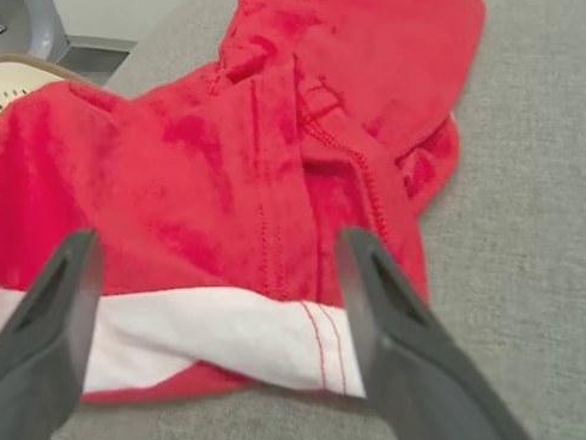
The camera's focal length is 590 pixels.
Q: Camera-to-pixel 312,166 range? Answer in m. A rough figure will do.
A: 0.20 meters
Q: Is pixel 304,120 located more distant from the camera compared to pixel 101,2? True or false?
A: False
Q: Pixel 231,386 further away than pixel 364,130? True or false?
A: False
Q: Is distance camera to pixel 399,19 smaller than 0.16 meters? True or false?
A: False
